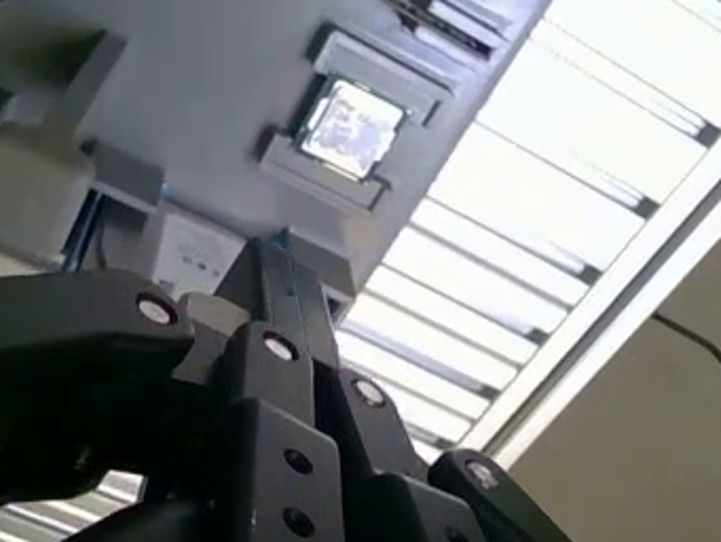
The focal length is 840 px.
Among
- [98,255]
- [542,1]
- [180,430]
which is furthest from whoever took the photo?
[542,1]

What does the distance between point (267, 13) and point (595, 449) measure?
4.476 feet

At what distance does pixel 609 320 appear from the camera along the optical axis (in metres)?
0.43

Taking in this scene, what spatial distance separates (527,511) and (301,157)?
10.06 inches

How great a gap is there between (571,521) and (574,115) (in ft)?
4.60

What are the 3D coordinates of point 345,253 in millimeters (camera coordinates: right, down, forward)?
(-8, -8, 385)

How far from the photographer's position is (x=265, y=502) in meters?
0.08

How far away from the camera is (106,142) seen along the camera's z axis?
1.135ft

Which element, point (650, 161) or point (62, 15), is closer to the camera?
point (62, 15)

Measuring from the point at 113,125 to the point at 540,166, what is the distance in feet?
0.61

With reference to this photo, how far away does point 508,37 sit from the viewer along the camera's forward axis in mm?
344

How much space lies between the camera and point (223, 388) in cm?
10.8

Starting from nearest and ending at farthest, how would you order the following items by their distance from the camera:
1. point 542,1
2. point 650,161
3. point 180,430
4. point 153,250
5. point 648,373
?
point 180,430, point 153,250, point 542,1, point 650,161, point 648,373

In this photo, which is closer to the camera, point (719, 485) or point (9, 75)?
point (9, 75)

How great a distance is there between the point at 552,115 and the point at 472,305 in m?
0.10

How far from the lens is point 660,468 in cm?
158.8

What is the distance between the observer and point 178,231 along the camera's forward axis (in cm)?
34.0

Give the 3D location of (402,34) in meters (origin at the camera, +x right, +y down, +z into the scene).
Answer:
(0.016, -0.093, 0.341)

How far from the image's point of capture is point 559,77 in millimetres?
367

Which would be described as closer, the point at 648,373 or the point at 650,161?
the point at 650,161

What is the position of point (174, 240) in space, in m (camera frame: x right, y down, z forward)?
(-0.076, -0.012, 0.334)

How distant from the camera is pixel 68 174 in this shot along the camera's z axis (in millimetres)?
215
